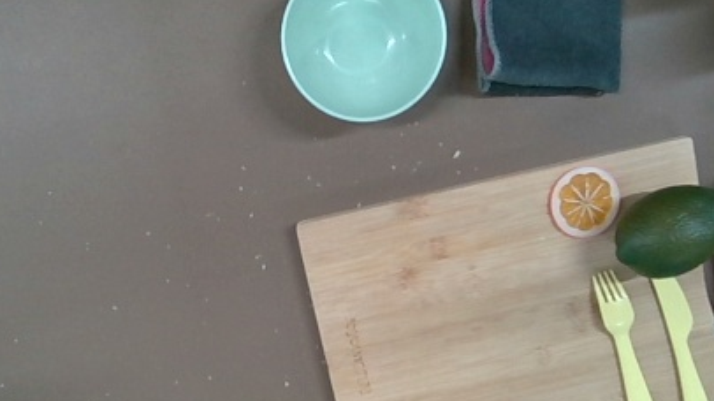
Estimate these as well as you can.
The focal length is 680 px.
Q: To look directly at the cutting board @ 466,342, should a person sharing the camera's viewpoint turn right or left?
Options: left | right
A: right
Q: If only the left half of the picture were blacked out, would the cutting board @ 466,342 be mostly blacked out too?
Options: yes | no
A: no
